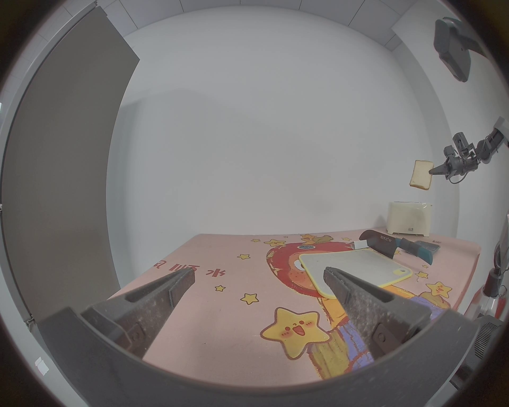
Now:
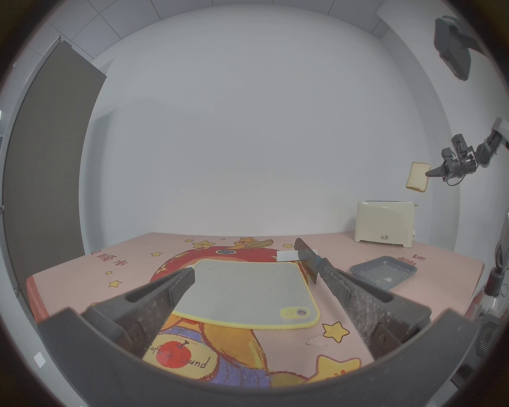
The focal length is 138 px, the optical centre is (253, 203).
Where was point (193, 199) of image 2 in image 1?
[252, 199]
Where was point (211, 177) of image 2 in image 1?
[271, 178]
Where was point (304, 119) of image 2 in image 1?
[345, 130]
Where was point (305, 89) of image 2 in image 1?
[344, 103]
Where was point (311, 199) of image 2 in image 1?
[352, 200]
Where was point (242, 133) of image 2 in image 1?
[298, 138]
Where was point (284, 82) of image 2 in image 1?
[327, 95]
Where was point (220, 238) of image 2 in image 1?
[281, 236]
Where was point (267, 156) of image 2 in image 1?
[319, 162]
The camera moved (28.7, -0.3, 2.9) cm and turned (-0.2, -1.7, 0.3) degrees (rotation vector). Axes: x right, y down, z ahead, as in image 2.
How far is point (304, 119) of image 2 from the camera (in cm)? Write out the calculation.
Same point in image 1: (345, 130)
Lens distortion: too large to triangulate
Depth by eye ≈ 59.0 cm
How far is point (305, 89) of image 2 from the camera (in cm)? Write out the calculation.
Same point in image 1: (344, 103)
Lens distortion: too large to triangulate
Depth by eye ≈ 57.8 cm
